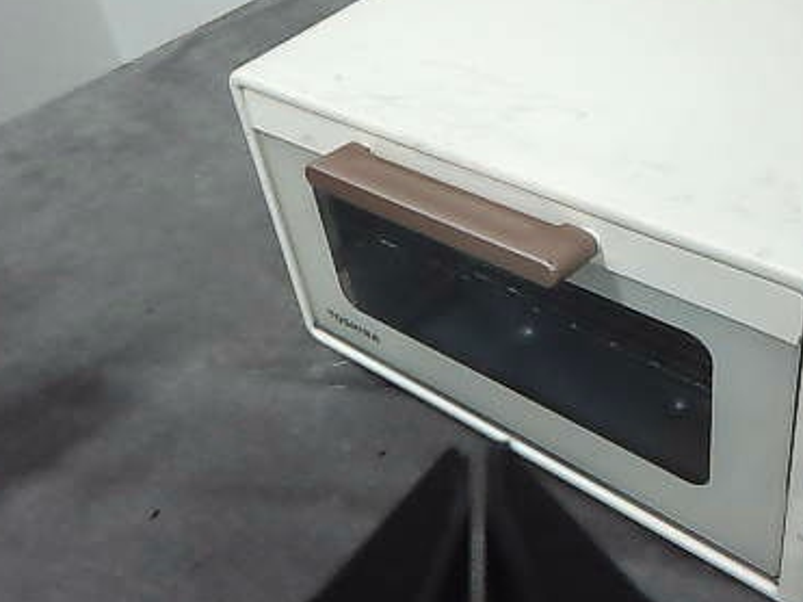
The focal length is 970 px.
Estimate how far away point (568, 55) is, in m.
0.446
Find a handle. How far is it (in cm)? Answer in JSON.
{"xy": [533, 247], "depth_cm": 36.0}
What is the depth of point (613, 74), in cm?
42.8
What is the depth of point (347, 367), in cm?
58.9
